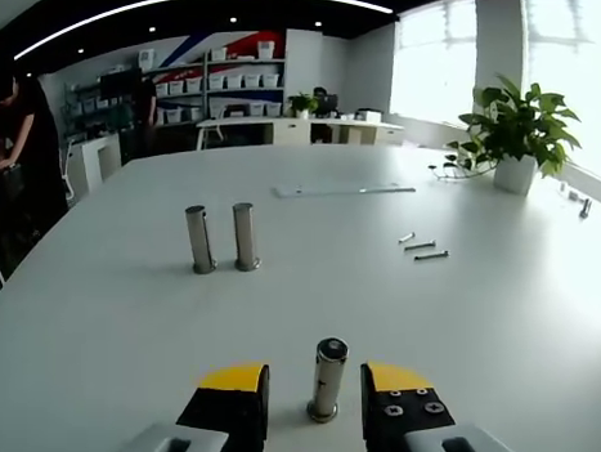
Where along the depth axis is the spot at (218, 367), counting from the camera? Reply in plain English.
The z-distance from the camera to the spot at (218, 367) is 0.16 m.
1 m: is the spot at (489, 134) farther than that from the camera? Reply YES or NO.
NO
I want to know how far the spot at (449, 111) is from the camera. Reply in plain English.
Looking through the camera, the spot at (449, 111) is about 2.82 m away.
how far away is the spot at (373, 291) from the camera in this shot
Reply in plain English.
The depth of the spot at (373, 291) is 0.24 m.
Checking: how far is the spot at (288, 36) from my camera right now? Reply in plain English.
Looking through the camera, the spot at (288, 36) is about 4.54 m away.
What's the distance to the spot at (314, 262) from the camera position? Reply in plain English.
As far as I can tell, the spot at (314, 262) is 0.29 m from the camera.
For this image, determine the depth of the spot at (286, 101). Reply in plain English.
The camera is separated from the spot at (286, 101) by 4.98 m.
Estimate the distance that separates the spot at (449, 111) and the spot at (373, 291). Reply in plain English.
Taking depth into account, the spot at (449, 111) and the spot at (373, 291) are 3.48 m apart.
